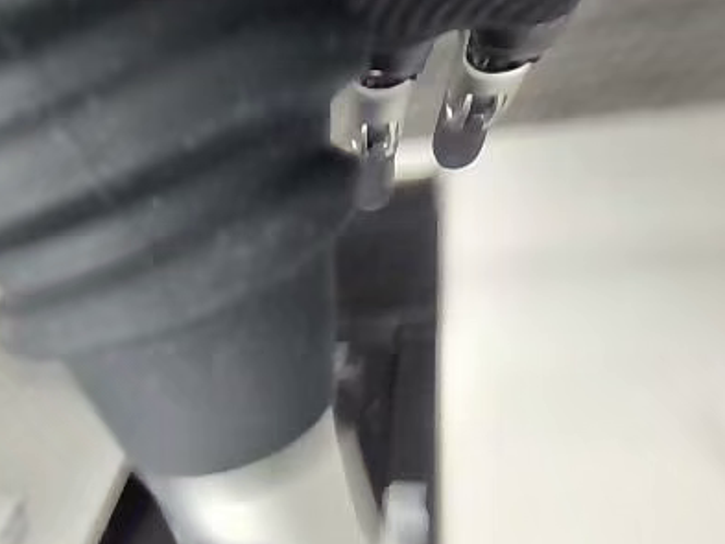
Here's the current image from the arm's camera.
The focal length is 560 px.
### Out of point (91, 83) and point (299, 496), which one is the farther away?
I'd go with point (299, 496).

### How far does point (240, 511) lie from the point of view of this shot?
Roughly 7.0 cm from the viewpoint.

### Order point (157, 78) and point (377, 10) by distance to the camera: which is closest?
Point (157, 78), by the look of it.

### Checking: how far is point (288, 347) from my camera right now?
About 6.6 cm.

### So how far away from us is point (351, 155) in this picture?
I'd say 6.9 cm.

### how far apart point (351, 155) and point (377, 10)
Roughly 2.2 cm.

